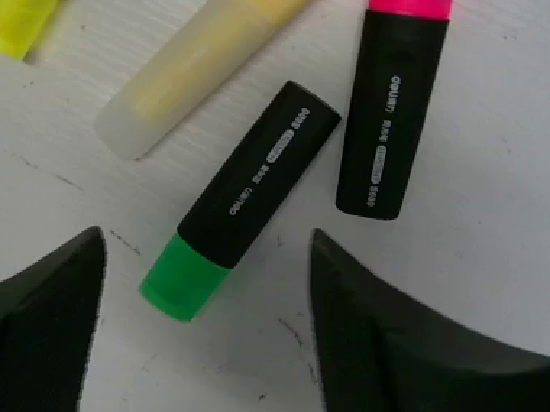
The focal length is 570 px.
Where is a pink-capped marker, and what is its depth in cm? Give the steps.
Pixel: (407, 16)
Edge pixels: (358, 54), (436, 70)
Span in the image = sqrt((436 - 358)^2 + (70 - 54)^2) = 80 px
True span: about 2.6 cm
Distance from the camera = focal length * true span / span in the image = 570 * 2.6 / 80 = 18.5 cm
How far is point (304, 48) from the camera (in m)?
0.20
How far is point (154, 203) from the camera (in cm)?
23.3
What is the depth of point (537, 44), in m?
0.19
